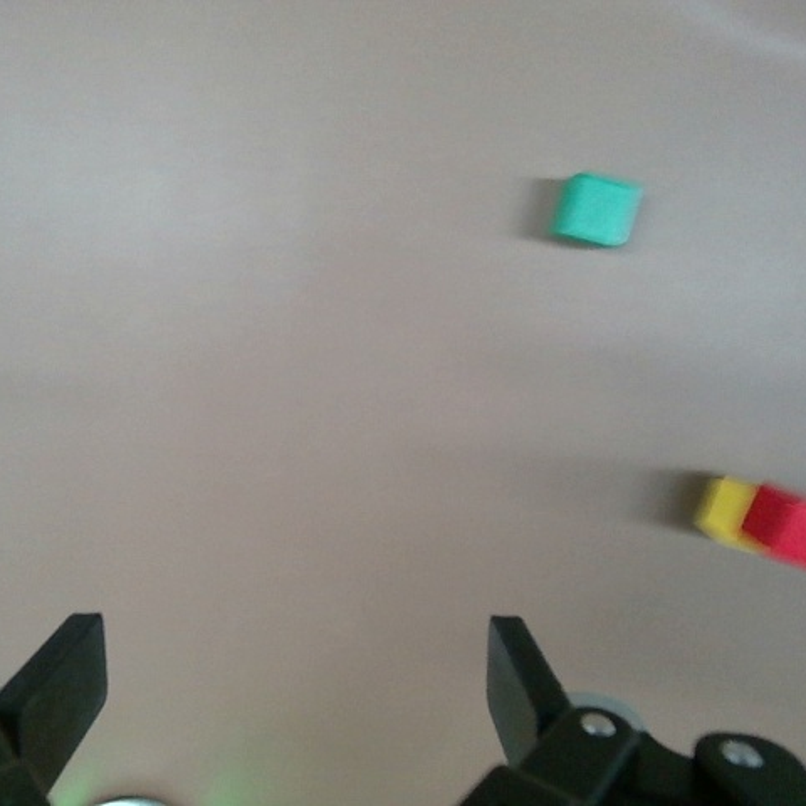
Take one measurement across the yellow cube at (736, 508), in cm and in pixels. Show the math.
True span ≈ 5.8 cm
Opposite edges: (726, 544), (744, 483)
Apparent span = sqrt((744 - 726)^2 + (544 - 483)^2) = 64 px
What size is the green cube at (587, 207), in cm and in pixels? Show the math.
True span ≈ 5.9 cm
Opposite edges: (559, 201), (633, 218)
Apparent span = sqrt((633 - 559)^2 + (218 - 201)^2) = 76 px
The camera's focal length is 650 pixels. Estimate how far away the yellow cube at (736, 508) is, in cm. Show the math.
Distance from the camera = focal length * true span / apparent span = 650 * 5.8 / 64 = 58.9 cm
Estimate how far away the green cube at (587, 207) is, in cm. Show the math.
Distance from the camera = focal length * true span / apparent span = 650 * 5.9 / 76 = 50.5 cm
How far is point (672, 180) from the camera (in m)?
0.56
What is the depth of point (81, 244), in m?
0.59
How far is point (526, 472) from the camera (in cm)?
62.0
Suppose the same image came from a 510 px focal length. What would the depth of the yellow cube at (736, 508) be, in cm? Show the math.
Distance from the camera = focal length * true span / apparent span = 510 * 5.8 / 64 = 46.2 cm
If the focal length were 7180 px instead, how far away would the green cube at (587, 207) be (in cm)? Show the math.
Distance from the camera = focal length * true span / apparent span = 7180 * 5.9 / 76 = 557.4 cm
